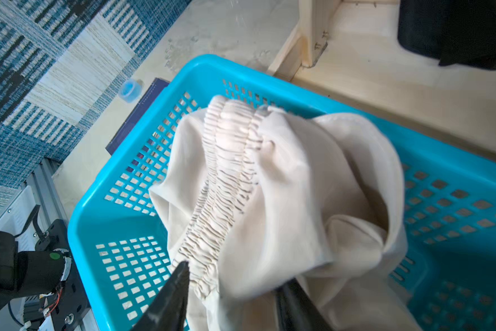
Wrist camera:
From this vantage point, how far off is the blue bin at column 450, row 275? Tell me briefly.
Around 6.3 inches.
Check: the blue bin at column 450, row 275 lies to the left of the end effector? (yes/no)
no
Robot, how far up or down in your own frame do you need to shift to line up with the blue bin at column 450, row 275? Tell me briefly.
Around 2.4 inches down, I think.
